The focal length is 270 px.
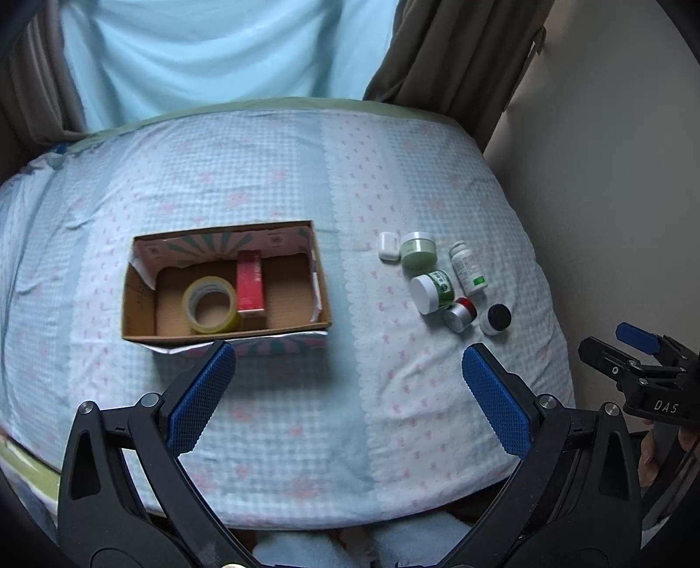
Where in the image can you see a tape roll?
(211, 306)

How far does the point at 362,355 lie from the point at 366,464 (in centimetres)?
18.8

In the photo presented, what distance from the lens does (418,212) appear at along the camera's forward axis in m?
0.584

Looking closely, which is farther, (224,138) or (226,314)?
(224,138)

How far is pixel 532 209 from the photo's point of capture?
29.53 inches

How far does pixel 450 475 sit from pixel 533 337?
0.345 meters

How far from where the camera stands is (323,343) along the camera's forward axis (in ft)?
1.370

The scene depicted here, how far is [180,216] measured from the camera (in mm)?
484

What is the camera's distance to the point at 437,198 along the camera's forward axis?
0.612 meters

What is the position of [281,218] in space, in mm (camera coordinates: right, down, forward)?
(-138, -100, 520)

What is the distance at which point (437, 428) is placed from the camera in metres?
0.382

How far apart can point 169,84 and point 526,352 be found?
4.677ft

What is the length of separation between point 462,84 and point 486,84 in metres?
0.093

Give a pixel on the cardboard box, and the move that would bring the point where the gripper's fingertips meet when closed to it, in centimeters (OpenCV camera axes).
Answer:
[140,306], offset (-34.4, 2.8, 20.9)

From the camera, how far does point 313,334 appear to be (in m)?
0.356

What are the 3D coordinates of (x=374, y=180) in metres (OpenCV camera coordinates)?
(0.056, -0.205, 0.603)

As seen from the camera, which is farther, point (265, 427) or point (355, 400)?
point (355, 400)

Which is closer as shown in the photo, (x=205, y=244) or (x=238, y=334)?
(x=238, y=334)

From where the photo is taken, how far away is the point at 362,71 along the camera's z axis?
84.8 centimetres
